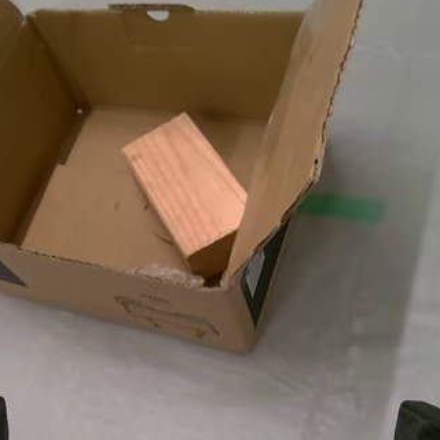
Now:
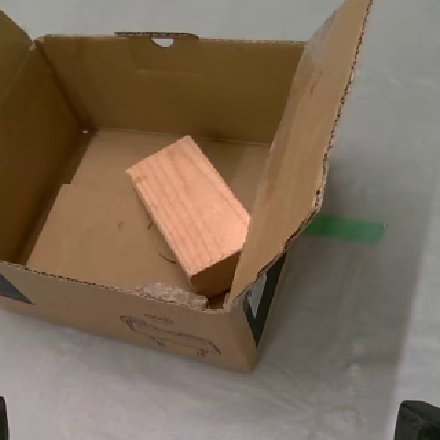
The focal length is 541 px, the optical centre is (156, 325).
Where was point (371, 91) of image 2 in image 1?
[372, 67]
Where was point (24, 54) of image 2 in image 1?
[15, 29]
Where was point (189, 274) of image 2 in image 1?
[185, 254]
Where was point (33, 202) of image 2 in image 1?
[27, 183]
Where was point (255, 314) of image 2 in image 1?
[252, 294]
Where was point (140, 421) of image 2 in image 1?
[137, 404]
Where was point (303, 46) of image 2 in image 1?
[302, 16]
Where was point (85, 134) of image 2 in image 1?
[80, 113]
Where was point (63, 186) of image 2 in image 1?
[58, 166]
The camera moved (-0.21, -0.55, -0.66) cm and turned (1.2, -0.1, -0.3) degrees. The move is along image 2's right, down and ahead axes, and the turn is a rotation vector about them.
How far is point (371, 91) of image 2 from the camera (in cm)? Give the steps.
Same point in image 1: (372, 67)
Lens distortion: small
Without the rotation = (372, 67) rotated by (-1.2, 0.1, 0.3) degrees = (372, 82)
Disparity in y = 82 - 91 = -9 px, too small to triangulate
Depth ≈ 45.3 cm
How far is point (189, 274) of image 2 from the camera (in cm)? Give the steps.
Same point in image 1: (185, 254)
Lens distortion: small
Without the rotation = (185, 254) rotated by (-1.2, 0.1, 0.3) degrees = (186, 266)
Disparity in y = 266 - 274 = -8 px, too small to triangulate
Depth ≈ 37.2 cm
